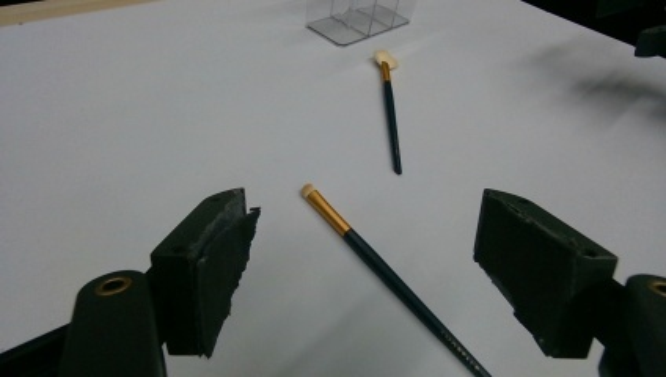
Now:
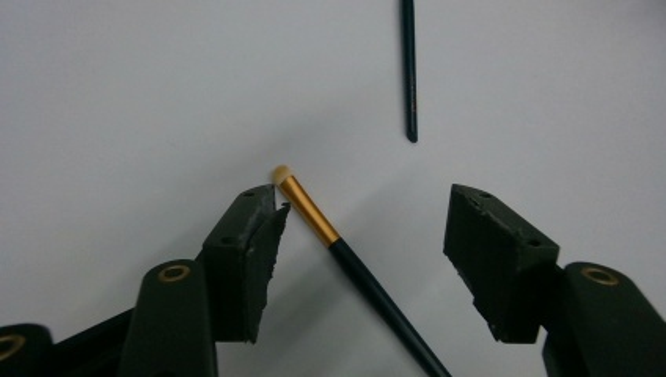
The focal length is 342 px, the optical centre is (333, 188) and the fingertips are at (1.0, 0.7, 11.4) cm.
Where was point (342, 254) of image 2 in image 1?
[355, 242]
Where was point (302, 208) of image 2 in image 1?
[322, 208]
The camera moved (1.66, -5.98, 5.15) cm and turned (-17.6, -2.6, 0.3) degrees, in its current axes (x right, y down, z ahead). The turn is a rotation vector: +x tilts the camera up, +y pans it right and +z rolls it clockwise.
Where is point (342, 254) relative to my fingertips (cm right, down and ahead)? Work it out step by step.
In image 1: (355, 242)
Lens distortion: small
Without the rotation = (355, 242) rotated by (17.6, 2.6, -0.3) degrees = (371, 136)
Disparity in y = 136 − 254 = -118 px
Pixels from centre = 136 − 188 = -52 px
Depth = (focal length × move down − pixels from centre × move ahead) / disparity = (342 × (-5.98) − (-52) × 5.15) / (-118) = (-2045.16 − (-267.8)) / (-118) = -1777.36 / (-118) = 15.1 cm
Right of the camera = (x − centre x) × depth / focal length = (342 − 333) × 15.1 / 342 = 0.4 cm
Down from the camera = (y − centre y) × depth / focal length = (254 − 188) × 15.1 / 342 = 2.9 cm
Offset = (right, down, depth) − fingertips = (0.4, 2.9, 15.1) − (1.0, 0.7, 11.4) = (-0.6, 2.2, 3.7) cm
Between the fingers? no
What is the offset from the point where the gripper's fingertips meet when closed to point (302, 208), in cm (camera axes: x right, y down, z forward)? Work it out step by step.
In image 1: (322, 208)
Lens distortion: small
Without the rotation = (322, 208) rotated by (17.6, 2.6, -0.3) degrees = (337, 101)
Disparity in y = 101 − 208 = -107 px
Pixels from centre = 101 − 188 = -87 px
Depth = (focal length × move down − pixels from centre × move ahead) / disparity = (342 × (-5.98) − (-87) × 5.15) / (-107) = (-2045.16 − (-448.05)) / (-107) = -1597.11 / (-107) = 14.9 cm
Right of the camera = (x − centre x) × depth / focal length = (302 − 333) × 14.9 / 342 = -1.4 cm
Down from the camera = (y − centre y) × depth / focal length = (208 − 188) × 14.9 / 342 = 0.9 cm
Offset = (right, down, depth) − fingertips = (-1.4, 0.9, 14.9) − (1.0, 0.7, 11.4) = (-2.4, 0.2, 3.5) cm
Between the fingers? no
